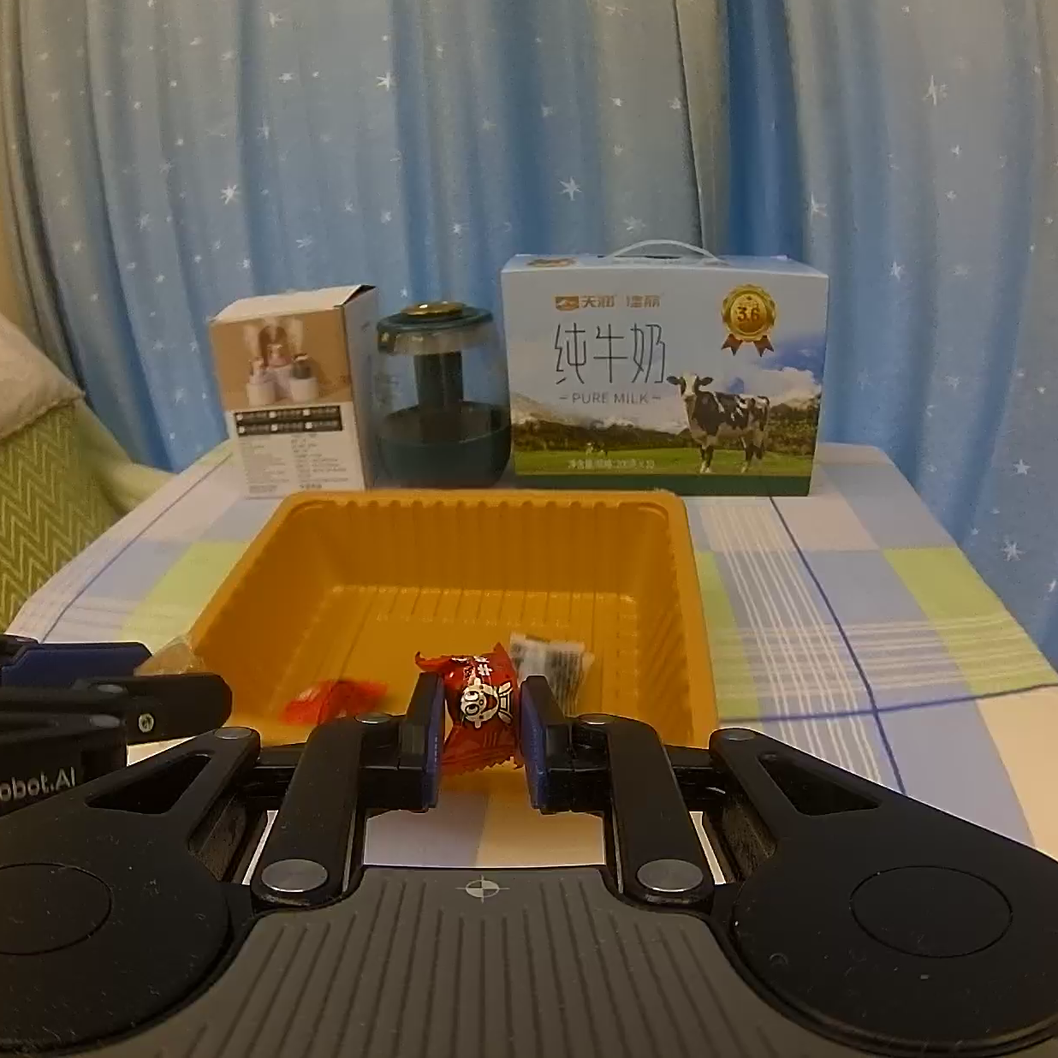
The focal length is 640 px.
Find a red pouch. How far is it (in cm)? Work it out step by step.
Location: (480, 685)
Edge pixels: (463, 656), (489, 766)
Apparent span = √((489 - 463)² + (766 - 656)²) = 113 px
True span ≈ 2.5 cm
Distance from the camera = focal length × true span / apparent span = 640 × 2.5 / 113 = 14.2 cm
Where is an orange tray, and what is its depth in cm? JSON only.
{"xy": [352, 585], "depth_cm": 45.9}
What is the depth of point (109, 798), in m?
0.067
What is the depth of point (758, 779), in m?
0.073
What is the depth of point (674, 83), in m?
0.513
